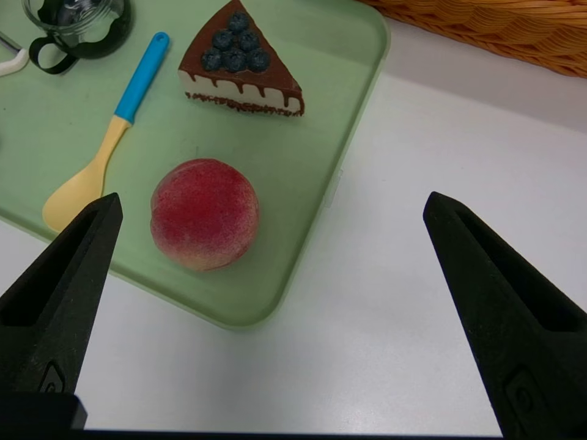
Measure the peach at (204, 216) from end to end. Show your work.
Physical size ≈ 7.1 cm
Edge pixels: (204, 159), (204, 270)
Size in pixels = 270 − 159 = 111 px
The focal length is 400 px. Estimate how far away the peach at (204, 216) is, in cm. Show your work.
Depth = focal length × physical size ÷ size in pixels = 400 × 7.1 ÷ 111 = 25.6 cm
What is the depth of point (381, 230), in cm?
28.6
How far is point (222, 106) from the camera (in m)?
0.319
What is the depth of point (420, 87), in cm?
30.0
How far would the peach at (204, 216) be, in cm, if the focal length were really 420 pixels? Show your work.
Depth = focal length × physical size ÷ size in pixels = 420 × 7.1 ÷ 111 = 26.9 cm
